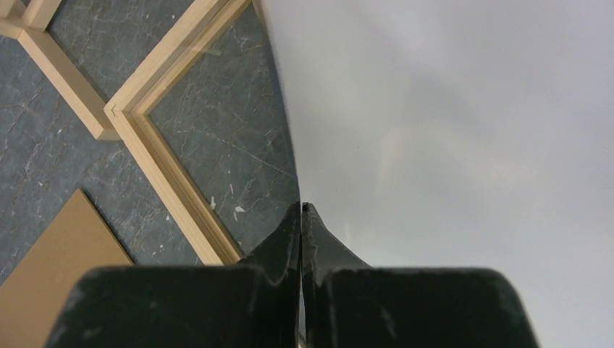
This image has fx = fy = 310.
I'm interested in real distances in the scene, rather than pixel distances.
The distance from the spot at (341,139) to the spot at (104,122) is 19.5 cm.
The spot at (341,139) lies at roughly 22.0 cm from the camera.
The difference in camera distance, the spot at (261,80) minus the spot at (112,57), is -4.1 cm.
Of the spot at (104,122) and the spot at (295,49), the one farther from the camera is the spot at (104,122).
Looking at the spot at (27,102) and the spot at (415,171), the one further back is the spot at (27,102).
